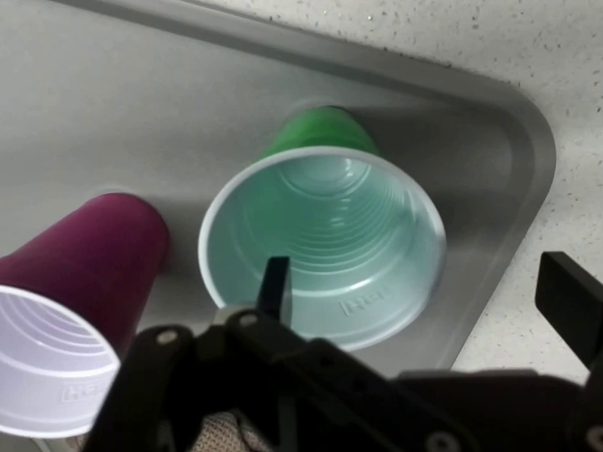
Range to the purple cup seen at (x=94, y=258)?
Its depth is about 22.9 cm.
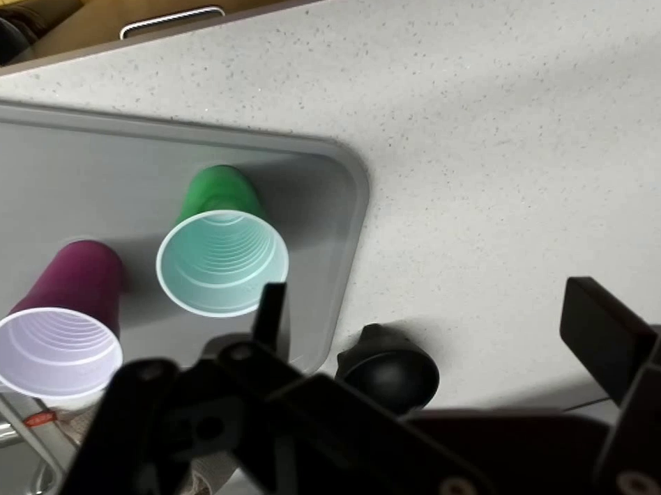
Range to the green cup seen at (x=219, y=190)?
Its depth is about 39.5 cm.
